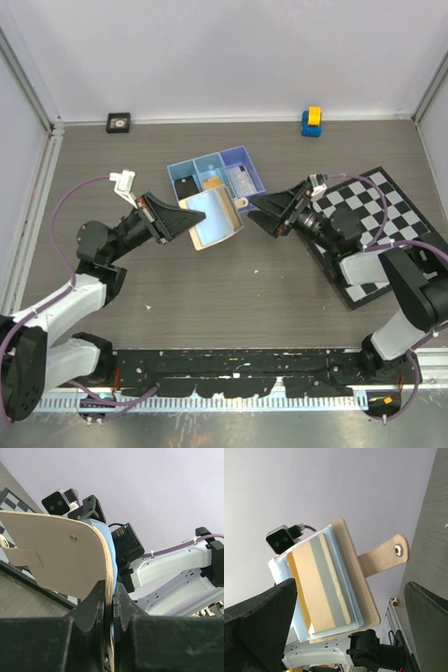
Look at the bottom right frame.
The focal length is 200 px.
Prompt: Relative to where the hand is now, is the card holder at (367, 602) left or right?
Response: Right

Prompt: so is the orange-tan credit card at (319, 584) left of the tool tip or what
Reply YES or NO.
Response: YES

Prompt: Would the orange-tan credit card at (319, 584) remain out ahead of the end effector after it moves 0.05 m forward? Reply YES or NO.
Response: NO

